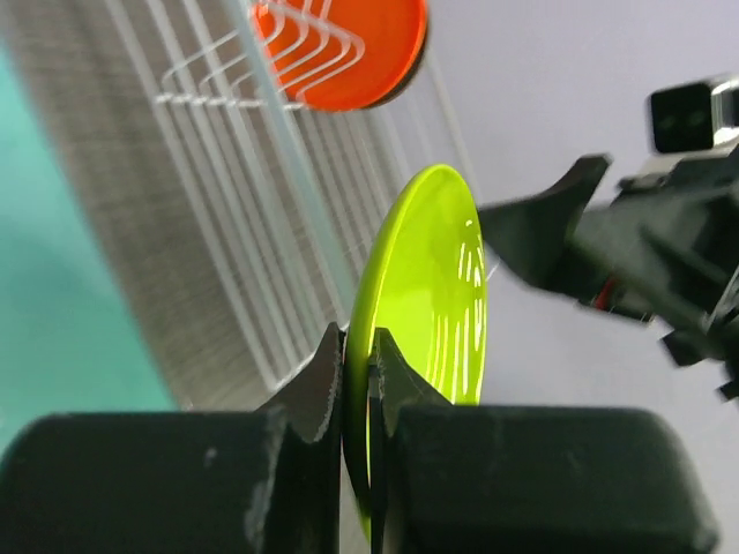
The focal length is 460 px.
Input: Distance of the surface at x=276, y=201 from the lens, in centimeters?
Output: approx. 37.7 cm
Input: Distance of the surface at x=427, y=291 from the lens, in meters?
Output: approx. 0.208 m
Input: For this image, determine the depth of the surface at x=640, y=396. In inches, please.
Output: approx. 25.9 in
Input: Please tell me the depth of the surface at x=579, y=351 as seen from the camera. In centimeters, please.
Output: approx. 67.6 cm
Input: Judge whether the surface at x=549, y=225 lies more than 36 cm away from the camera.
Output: no
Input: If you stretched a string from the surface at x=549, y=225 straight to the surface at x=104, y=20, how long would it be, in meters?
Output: approx. 0.304 m
